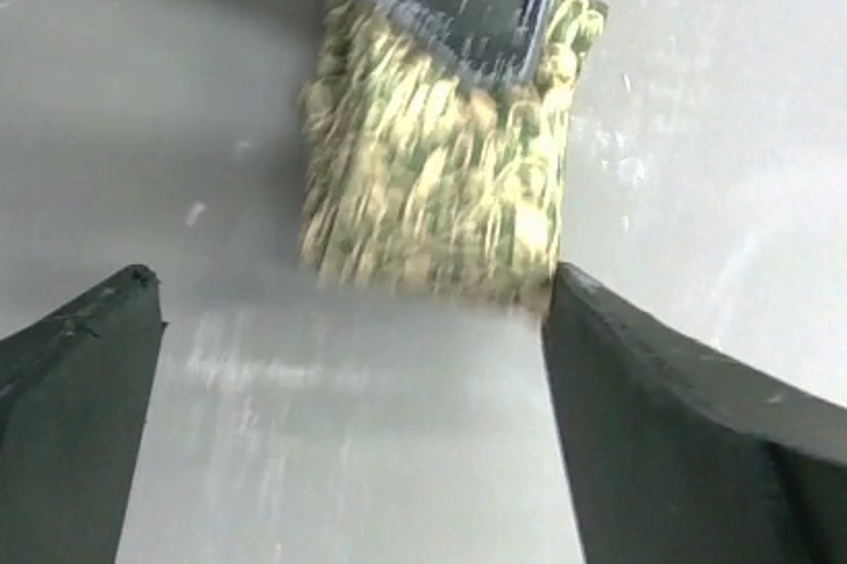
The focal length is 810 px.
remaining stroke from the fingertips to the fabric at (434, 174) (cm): 1.2
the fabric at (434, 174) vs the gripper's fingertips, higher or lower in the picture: higher
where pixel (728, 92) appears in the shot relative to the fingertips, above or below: above
